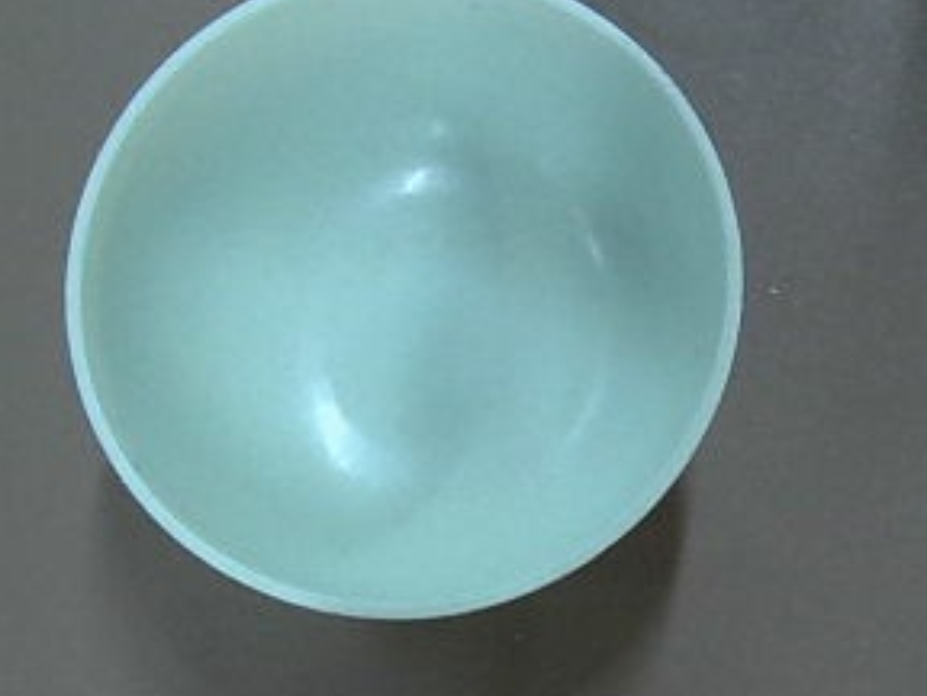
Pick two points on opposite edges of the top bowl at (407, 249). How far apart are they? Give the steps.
Actual size ≈ 13.5 cm
Opposite edges: (69, 290), (738, 290)
Size in the image = 738 − 69 = 669 px
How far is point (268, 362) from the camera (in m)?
0.343
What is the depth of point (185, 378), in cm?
32.5
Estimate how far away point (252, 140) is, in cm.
32.6
